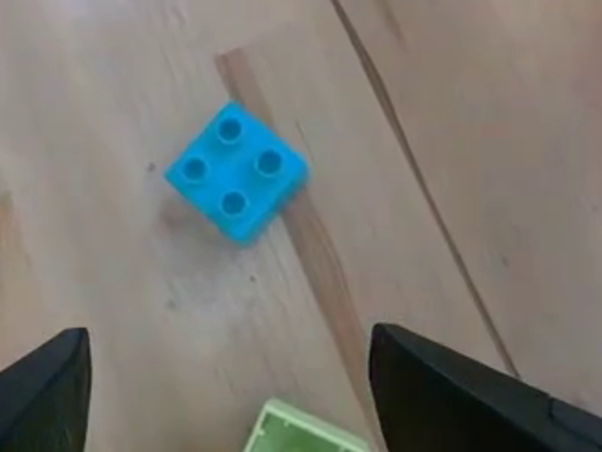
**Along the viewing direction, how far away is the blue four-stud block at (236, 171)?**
18.2cm.

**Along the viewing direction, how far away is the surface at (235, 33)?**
21.0cm.

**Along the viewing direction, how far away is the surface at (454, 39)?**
20.6cm.

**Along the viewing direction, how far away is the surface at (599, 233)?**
19.5cm.

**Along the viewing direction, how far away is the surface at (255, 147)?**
18.2cm.

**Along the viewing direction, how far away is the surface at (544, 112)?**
20.1cm.

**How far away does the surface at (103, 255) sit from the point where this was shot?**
20.0cm.

